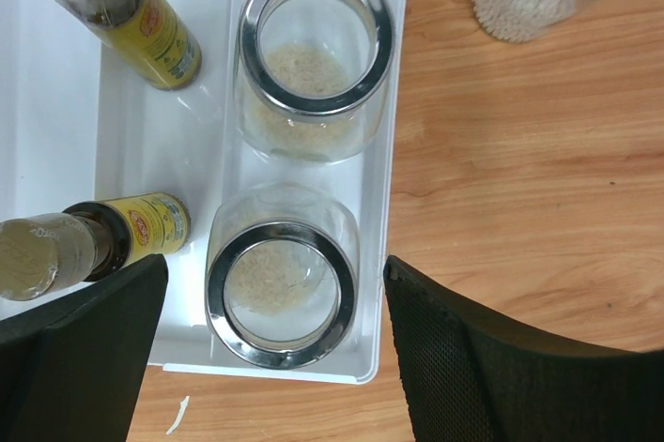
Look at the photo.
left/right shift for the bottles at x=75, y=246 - 7.0 cm to the left.
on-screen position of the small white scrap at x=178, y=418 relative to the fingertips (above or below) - Below.
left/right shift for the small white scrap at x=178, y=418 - 7.4 cm to the left.
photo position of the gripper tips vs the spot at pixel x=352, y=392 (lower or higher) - Higher.
